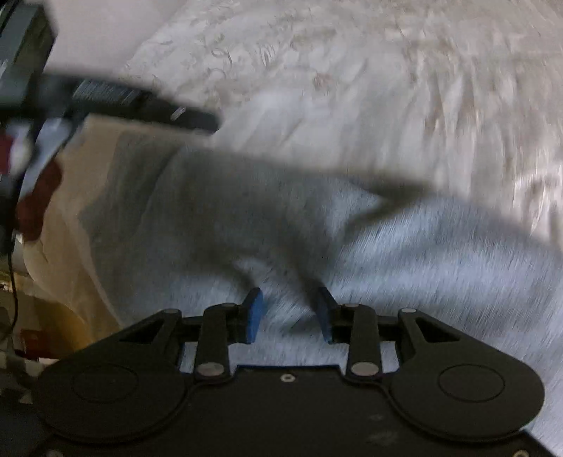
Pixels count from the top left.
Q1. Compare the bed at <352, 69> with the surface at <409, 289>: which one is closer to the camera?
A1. the surface at <409, 289>

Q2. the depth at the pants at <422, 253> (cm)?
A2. 12.2cm

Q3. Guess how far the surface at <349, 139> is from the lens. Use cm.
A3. 17.0cm

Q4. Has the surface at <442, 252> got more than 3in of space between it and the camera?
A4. yes

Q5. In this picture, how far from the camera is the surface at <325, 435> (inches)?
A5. 1.5in

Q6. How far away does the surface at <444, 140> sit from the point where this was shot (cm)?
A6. 14.5cm

